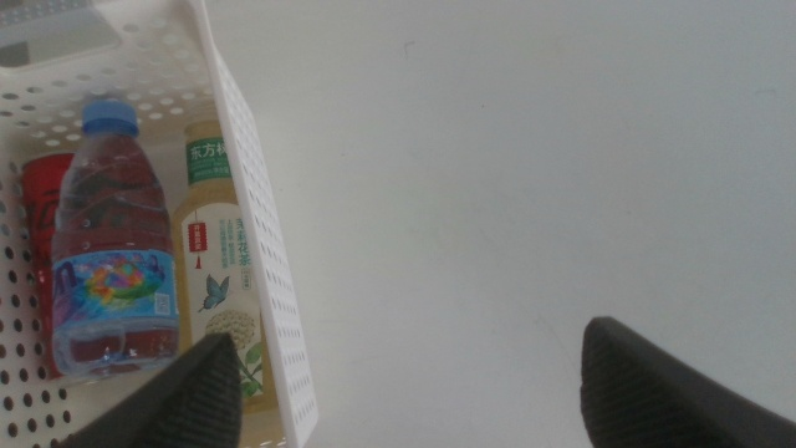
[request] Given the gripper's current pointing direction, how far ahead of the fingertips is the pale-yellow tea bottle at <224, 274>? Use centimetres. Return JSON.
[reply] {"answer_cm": 19}
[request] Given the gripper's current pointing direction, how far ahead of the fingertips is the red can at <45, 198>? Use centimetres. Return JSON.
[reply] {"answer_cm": 23}
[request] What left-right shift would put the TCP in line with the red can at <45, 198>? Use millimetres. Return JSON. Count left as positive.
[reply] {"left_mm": 222}
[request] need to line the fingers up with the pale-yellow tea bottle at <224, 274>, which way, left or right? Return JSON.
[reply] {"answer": "left"}
